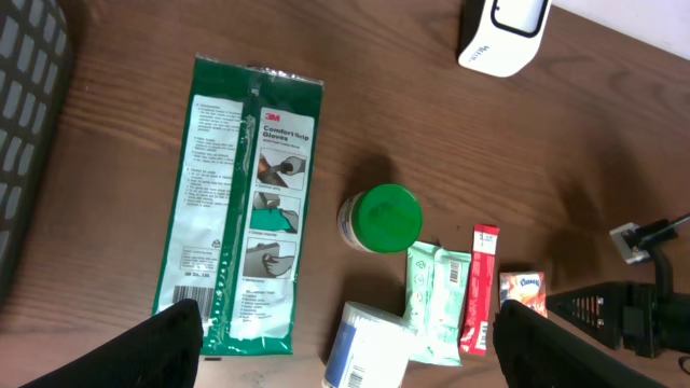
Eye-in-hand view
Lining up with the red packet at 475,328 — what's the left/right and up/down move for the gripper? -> 155 mm right, 258 mm down
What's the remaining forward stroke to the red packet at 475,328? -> 236 mm
